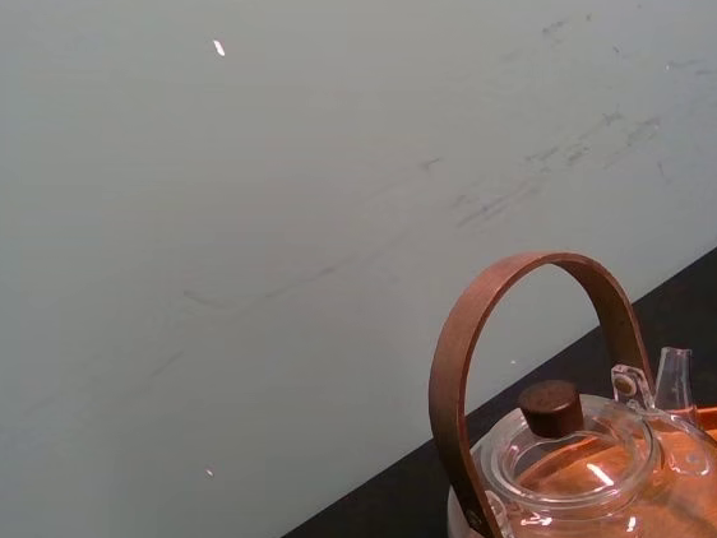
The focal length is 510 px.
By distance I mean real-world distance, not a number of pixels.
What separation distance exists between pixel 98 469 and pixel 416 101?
1.237 ft

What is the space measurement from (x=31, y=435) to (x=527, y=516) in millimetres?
343

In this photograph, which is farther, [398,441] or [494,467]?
[398,441]

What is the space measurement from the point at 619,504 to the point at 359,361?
25.2 centimetres

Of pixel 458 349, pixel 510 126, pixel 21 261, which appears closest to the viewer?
pixel 458 349

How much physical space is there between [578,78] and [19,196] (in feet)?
1.506

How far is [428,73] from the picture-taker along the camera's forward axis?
16.10 inches

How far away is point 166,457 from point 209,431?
0.123 ft

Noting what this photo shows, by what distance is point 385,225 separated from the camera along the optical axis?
1.357 ft

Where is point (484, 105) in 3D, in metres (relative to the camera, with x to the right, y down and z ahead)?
(0.106, -0.138, 0.429)

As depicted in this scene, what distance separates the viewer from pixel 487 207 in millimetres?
442

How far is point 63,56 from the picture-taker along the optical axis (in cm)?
33.4

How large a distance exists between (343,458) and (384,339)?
109mm

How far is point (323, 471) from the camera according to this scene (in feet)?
1.403

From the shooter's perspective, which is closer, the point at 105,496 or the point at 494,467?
the point at 494,467

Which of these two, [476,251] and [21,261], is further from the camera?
[476,251]

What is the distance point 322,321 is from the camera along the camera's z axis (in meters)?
0.407

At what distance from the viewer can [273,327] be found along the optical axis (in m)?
0.397

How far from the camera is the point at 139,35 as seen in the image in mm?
344

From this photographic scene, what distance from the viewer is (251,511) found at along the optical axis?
1.362ft

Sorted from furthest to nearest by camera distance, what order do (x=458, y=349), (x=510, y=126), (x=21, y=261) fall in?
(x=510, y=126) > (x=21, y=261) > (x=458, y=349)

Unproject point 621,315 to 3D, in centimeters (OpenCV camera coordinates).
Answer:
(12.2, 2.2, 23.5)

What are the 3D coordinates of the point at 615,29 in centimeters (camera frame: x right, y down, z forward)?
(23.2, -21.6, 46.0)
